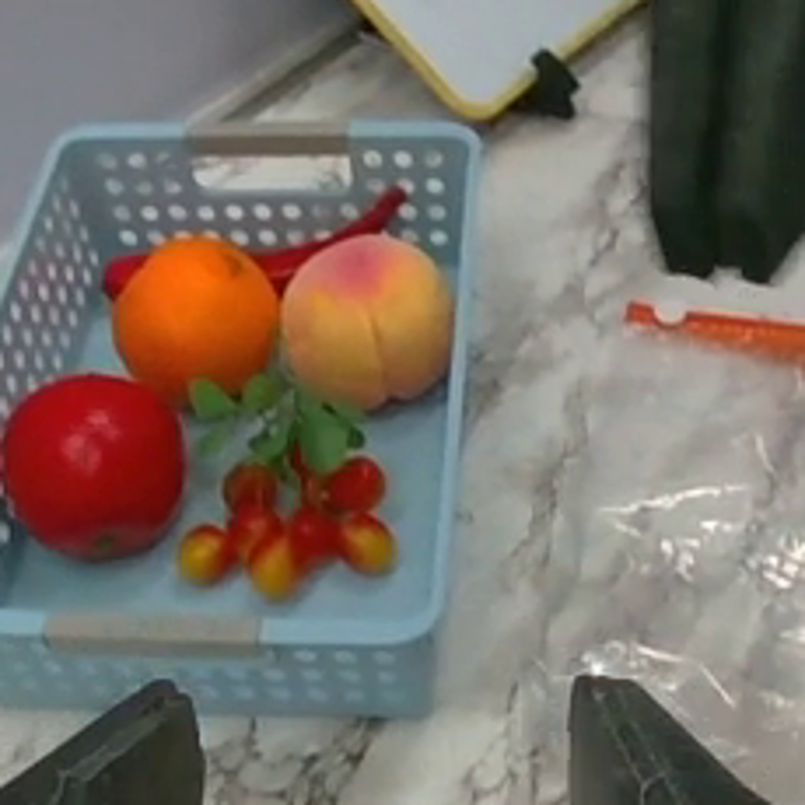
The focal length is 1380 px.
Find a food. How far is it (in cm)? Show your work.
Pixel: (96, 442)
Edges: (91, 376), (91, 558)
Size in the image = 558 − 376 = 182 px
Physical size ≈ 7.7 cm
Depth = focal length × physical size ÷ size in the image = 1380 × 7.7 ÷ 182 = 58.4 cm
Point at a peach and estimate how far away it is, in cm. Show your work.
Pixel: (369, 313)
Edges: (281, 322), (453, 322)
Size in the image = 453 − 281 = 172 px
Physical size ≈ 7.7 cm
Depth = focal length × physical size ÷ size in the image = 1380 × 7.7 ÷ 172 = 61.8 cm
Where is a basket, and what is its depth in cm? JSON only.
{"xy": [40, 628], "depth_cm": 50.0}
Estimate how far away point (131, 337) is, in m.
0.638
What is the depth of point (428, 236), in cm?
69.0
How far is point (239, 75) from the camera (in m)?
0.832
